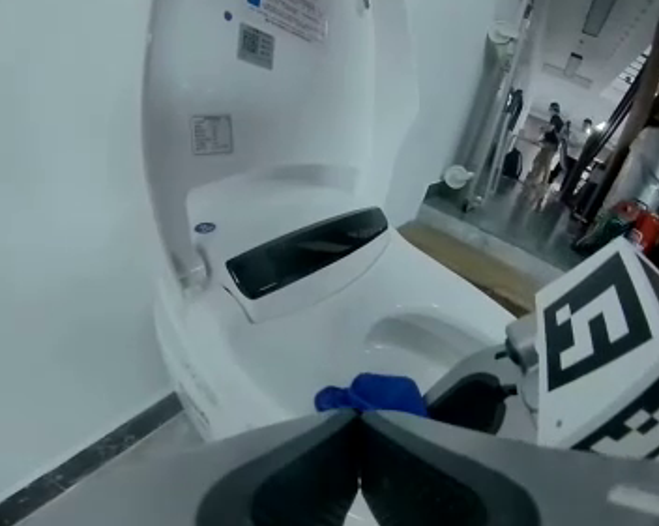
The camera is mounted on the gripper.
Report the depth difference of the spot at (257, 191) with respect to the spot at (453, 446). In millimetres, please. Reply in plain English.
How much farther the spot at (257, 191) is than the spot at (453, 446) from the camera: 258 mm.
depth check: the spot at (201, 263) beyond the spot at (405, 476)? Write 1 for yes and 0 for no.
1
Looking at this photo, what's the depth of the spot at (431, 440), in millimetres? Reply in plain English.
The estimated depth of the spot at (431, 440) from the camera is 74 mm.
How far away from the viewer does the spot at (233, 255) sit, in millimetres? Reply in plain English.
From where the picture was taken, the spot at (233, 255) is about 260 mm away.
